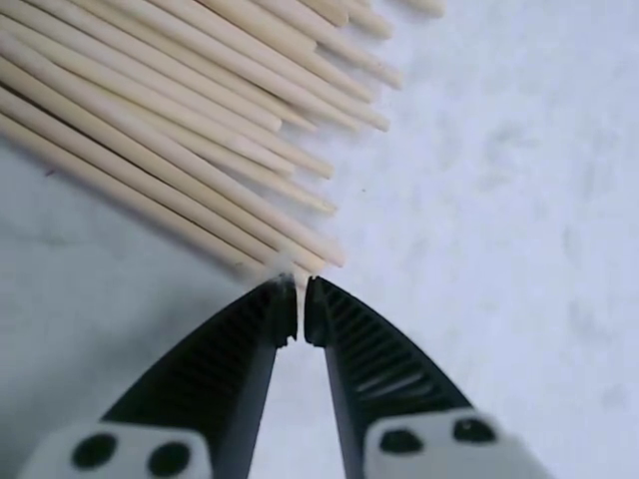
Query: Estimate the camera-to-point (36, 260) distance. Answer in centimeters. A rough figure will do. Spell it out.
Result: thirteen centimetres
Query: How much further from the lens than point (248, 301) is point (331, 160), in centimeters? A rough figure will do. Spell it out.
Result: four centimetres
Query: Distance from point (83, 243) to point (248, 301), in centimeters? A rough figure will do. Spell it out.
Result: five centimetres
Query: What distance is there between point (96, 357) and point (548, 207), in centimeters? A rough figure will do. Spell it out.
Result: seventeen centimetres
